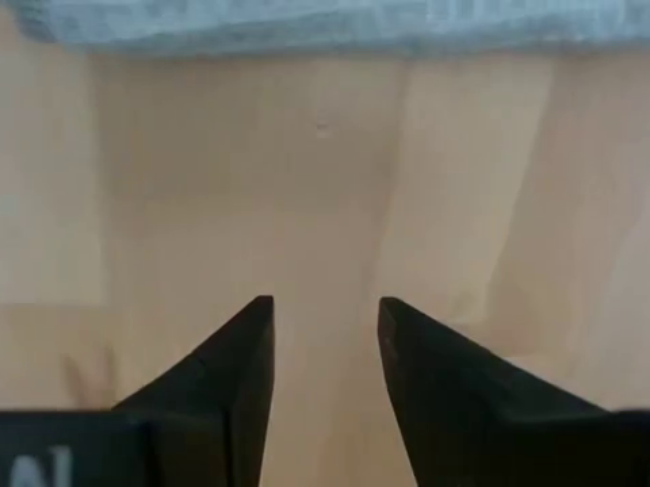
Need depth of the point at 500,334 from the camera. Around 182 mm.
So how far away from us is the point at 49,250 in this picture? Around 142 mm.
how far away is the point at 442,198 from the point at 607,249 Around 71 mm.
